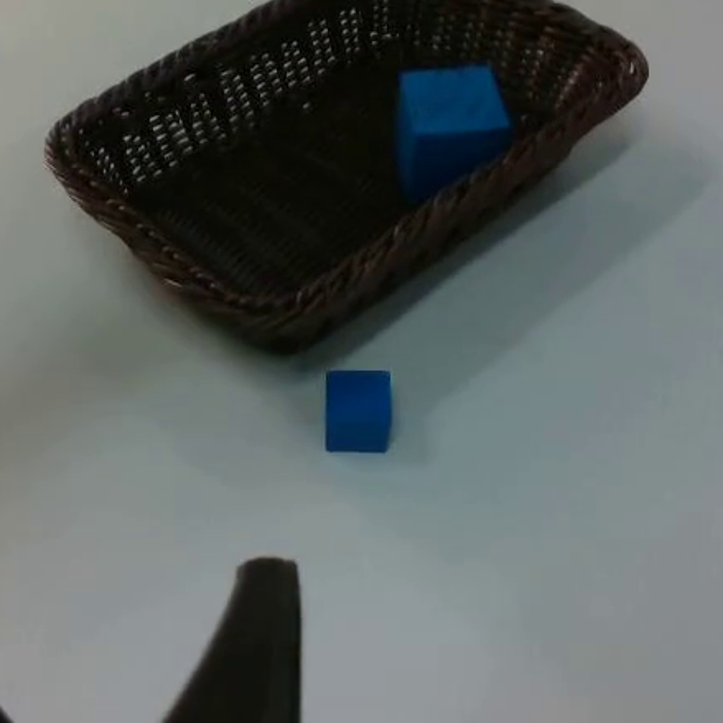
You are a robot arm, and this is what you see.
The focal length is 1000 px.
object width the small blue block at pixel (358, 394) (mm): 28
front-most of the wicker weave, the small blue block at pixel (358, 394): small blue block
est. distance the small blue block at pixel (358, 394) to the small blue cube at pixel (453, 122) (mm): 161
